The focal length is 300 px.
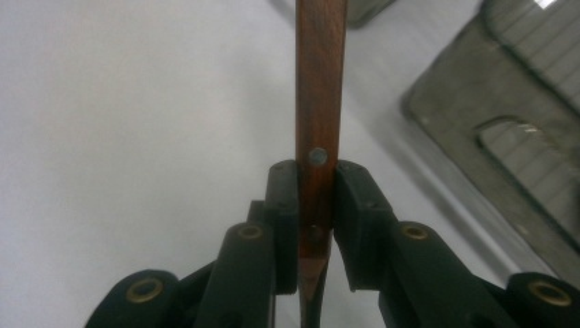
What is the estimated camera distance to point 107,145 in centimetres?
16.7

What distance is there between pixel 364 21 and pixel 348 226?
13.6cm

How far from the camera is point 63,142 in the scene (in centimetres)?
16.8

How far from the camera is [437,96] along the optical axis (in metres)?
0.131

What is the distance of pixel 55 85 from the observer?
173 mm

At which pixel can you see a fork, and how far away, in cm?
[319, 103], 7.9 cm

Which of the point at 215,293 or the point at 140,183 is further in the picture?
the point at 140,183

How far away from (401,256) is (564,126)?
7.3 cm

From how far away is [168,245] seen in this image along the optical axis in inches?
6.29

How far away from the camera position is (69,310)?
157mm

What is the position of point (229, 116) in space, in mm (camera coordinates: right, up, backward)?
(-34, 27, -168)

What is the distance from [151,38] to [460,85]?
0.165 metres

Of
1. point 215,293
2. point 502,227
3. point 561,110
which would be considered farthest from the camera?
point 502,227

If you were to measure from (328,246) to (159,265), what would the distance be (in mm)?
110

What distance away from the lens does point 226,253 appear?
2.38 inches

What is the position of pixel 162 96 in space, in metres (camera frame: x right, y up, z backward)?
(-0.073, 0.039, -0.170)

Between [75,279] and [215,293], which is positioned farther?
[75,279]

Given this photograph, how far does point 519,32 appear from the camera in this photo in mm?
92
